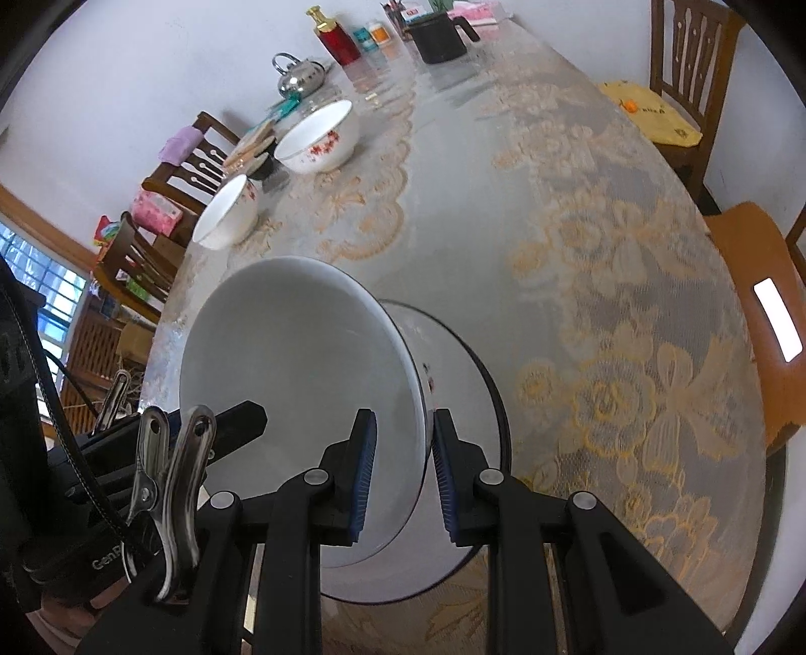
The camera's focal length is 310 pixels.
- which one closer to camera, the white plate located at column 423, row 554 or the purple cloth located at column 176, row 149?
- That's the white plate.
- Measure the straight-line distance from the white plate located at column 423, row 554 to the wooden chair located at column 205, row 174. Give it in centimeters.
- Best guess: 131.6 cm.
